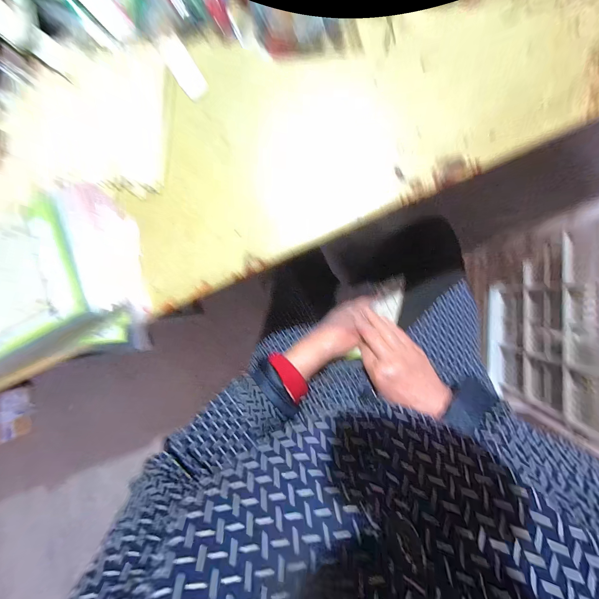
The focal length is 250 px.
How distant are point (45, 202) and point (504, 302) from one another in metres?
0.83

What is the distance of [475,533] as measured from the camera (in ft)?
0.47

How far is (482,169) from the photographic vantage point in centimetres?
23.8

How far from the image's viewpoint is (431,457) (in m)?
0.17

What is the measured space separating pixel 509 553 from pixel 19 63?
0.64 metres

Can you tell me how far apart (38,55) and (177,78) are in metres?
0.17

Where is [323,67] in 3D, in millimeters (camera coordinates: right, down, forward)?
(25, -246, 269)

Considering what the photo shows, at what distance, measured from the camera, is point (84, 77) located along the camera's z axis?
1.043 feet

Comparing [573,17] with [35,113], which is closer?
[573,17]

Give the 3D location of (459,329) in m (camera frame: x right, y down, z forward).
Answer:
(0.256, 0.048, 0.403)

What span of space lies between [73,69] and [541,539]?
2.012 ft

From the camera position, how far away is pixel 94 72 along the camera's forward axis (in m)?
0.32

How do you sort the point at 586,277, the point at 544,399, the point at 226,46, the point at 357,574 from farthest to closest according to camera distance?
the point at 544,399
the point at 586,277
the point at 226,46
the point at 357,574

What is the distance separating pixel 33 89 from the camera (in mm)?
317

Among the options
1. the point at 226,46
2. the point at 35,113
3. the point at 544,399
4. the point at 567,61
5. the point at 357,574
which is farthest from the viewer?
the point at 544,399

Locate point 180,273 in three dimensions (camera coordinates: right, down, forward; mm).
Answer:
(-137, -29, 292)

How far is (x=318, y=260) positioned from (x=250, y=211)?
1.059ft

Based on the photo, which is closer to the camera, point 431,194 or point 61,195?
point 431,194

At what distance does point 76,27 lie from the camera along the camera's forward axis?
0.30 m

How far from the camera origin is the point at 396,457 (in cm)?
16.4

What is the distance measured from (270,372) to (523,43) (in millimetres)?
417

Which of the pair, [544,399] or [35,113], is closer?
[35,113]

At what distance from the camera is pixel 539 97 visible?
0.23 m
